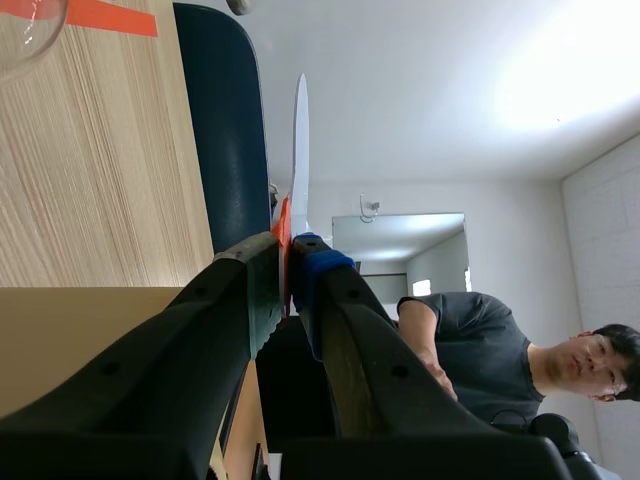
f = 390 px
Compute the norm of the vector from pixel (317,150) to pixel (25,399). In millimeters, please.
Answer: 2104
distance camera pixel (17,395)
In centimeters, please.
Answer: 12.4
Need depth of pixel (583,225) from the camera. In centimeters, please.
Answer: 241.4
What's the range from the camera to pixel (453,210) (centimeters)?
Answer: 263.1
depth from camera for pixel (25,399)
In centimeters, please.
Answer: 12.3
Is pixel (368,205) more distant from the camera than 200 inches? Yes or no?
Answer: no
